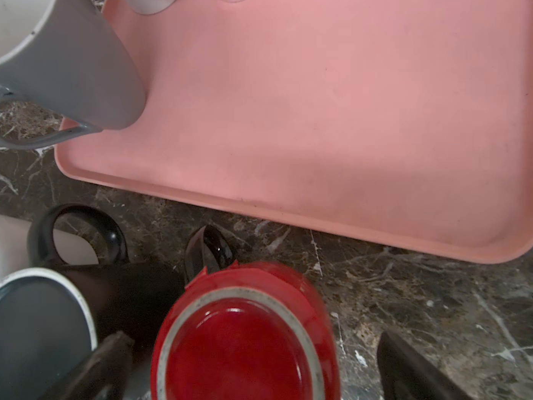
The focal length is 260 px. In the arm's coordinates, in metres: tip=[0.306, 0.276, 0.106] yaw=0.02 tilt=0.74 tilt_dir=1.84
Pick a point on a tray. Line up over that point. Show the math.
Tray: at (322, 113)
Spot straight below the gripper: (258, 341)
Gap right in the image ≈ 0.036 m
Gap up in the image ≈ 0.141 m
Image right, in the arm's axes = (cos(yaw), sin(yaw)) = (cos(0.02), sin(0.02)) = (1.000, 0.020)
Image up, in the arm's axes = (-sin(yaw), cos(yaw)) = (-0.020, 1.000)
Move = gap right × image right + gap up × image up = 0.036 × (1.000, 0.020) + 0.141 × (-0.020, 1.000) = (0.033, 0.142) m
Target = tip + move = (0.306, 0.276) + (0.033, 0.142) = (0.339, 0.418) m
Distance to move = √(0.033² + 0.142²) = 0.146 m
Lined up before the move (within 0.02 m)? 0.146 ≥ 0.02, so no
